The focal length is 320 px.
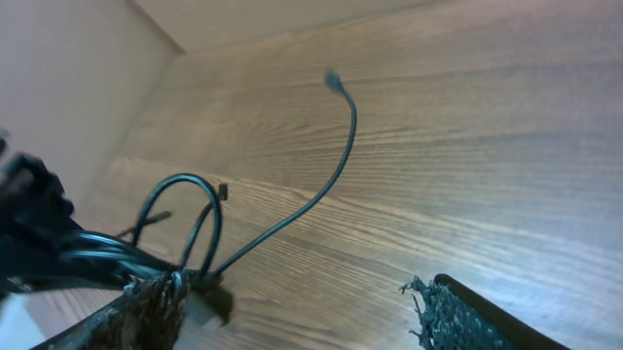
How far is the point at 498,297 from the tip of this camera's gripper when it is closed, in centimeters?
29.1

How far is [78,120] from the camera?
2.764ft

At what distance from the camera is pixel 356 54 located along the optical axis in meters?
0.571

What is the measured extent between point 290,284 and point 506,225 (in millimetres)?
269

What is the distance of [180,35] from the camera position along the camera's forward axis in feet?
3.016

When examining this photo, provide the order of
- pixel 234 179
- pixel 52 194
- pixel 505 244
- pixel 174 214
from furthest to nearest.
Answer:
pixel 174 214 > pixel 234 179 > pixel 505 244 > pixel 52 194

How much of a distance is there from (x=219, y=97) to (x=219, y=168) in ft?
0.708

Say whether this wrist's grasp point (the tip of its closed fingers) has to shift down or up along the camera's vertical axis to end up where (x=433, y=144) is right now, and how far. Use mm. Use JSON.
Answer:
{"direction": "up", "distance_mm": 73}

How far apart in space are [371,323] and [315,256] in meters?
0.110

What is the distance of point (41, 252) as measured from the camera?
0.636 feet

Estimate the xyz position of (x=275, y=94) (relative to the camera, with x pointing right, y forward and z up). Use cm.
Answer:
(-6.6, 63.8, 15.9)

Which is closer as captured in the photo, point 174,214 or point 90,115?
point 174,214

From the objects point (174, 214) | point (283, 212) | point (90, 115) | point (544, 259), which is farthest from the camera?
point (90, 115)

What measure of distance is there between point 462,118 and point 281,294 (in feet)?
1.094

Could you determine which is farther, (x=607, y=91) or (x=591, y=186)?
(x=607, y=91)

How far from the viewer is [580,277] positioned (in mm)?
280

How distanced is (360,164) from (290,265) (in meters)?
0.174

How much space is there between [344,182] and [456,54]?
0.815 feet

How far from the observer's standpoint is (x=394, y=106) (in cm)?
47.3

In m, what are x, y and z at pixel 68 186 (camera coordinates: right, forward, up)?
(-0.645, 0.841, -0.034)

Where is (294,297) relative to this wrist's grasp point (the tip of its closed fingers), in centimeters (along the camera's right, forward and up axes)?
(-1.8, 31.9, -12.7)

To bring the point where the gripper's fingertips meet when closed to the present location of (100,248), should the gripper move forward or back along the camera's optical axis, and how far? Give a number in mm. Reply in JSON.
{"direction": "forward", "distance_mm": 113}

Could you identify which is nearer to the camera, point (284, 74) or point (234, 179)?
point (234, 179)

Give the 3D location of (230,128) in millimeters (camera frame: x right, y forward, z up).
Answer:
(-165, 666, 94)

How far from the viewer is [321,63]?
610mm

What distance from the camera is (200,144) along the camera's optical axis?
698mm

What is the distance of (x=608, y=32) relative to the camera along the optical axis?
0.366 meters
